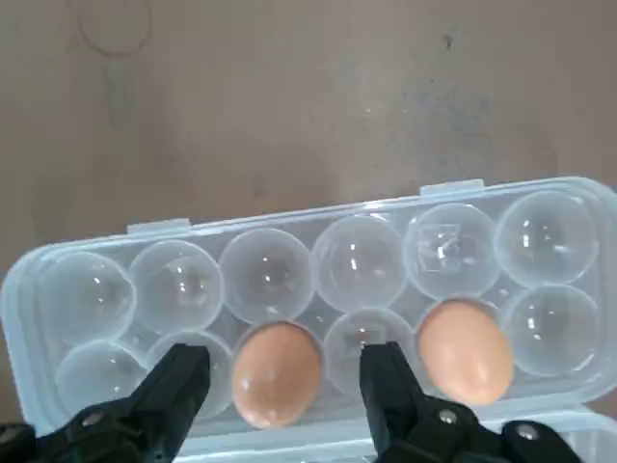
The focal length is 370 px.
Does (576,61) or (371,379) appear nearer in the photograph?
(371,379)

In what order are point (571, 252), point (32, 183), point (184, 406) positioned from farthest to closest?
point (32, 183) > point (571, 252) > point (184, 406)

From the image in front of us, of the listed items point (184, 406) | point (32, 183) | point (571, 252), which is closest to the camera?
point (184, 406)

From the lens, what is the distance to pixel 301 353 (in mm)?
183

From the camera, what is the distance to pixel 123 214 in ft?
0.707

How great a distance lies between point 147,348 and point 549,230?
8.82 inches

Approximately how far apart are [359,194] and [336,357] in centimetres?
9.1

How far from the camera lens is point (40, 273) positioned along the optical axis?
0.187m

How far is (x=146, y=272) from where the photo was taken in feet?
0.644

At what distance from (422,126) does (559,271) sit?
0.107 meters

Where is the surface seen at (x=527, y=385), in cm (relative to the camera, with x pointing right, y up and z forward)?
(11.3, -7.8, 19.3)

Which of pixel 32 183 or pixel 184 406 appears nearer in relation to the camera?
pixel 184 406

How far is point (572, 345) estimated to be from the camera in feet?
0.646

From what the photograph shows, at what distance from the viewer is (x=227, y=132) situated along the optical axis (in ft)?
0.695

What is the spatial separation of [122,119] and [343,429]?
0.213m

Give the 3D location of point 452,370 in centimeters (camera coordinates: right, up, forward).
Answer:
(6.6, -6.4, 17.5)

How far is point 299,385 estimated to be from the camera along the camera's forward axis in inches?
7.01

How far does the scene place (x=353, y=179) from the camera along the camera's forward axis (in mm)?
213

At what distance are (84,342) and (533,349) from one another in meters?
0.243

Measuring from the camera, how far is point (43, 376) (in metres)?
0.192

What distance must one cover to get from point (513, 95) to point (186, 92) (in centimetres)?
18.5

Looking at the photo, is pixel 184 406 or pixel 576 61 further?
pixel 576 61

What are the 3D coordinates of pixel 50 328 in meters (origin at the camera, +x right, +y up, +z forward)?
(-0.137, -0.049, 0.194)
